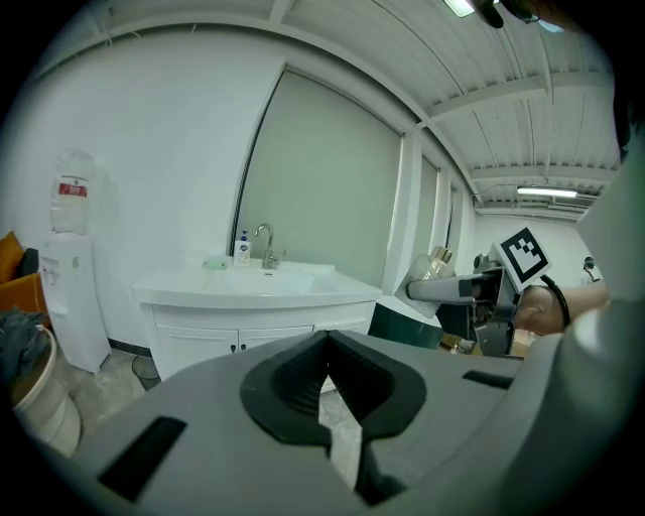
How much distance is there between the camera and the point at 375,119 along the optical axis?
4.518 ft

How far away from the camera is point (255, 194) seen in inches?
39.41

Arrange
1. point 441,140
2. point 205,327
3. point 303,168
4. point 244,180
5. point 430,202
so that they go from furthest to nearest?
point 430,202
point 441,140
point 303,168
point 244,180
point 205,327

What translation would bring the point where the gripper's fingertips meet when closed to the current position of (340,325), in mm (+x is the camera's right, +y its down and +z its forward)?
(68, 265, 568)

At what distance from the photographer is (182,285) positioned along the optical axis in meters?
0.399

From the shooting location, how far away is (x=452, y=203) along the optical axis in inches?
93.41

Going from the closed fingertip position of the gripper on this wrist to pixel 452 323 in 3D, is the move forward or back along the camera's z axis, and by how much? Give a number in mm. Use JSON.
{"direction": "forward", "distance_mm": 69}

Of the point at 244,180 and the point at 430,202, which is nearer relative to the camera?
the point at 244,180

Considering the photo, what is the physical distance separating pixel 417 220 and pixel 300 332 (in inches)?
82.24

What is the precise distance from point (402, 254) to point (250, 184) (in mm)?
1633

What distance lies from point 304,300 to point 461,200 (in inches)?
135.21

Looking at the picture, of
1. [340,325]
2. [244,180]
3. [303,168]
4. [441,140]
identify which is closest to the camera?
[340,325]

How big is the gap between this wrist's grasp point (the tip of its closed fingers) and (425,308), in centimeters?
14.1

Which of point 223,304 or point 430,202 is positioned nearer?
point 223,304

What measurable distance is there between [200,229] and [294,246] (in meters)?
0.677

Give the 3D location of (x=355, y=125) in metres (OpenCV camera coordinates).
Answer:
(0.326, -1.377, 1.275)

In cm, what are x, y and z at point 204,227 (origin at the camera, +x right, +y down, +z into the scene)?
(-70.4, -17.7, 75.1)

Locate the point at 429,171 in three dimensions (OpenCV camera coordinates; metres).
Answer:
(1.681, -1.362, 1.942)

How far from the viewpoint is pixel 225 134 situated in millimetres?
698

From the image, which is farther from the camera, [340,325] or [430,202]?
[430,202]

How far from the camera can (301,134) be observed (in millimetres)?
1068

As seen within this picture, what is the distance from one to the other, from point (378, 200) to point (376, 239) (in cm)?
43.4

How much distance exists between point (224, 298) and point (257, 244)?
703 millimetres

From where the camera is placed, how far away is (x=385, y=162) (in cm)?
152.7

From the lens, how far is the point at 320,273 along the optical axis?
1089 millimetres

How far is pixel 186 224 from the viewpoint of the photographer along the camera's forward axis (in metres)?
0.701

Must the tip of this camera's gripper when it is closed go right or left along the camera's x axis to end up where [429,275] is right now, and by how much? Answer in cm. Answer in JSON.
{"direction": "right", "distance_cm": 12.9}
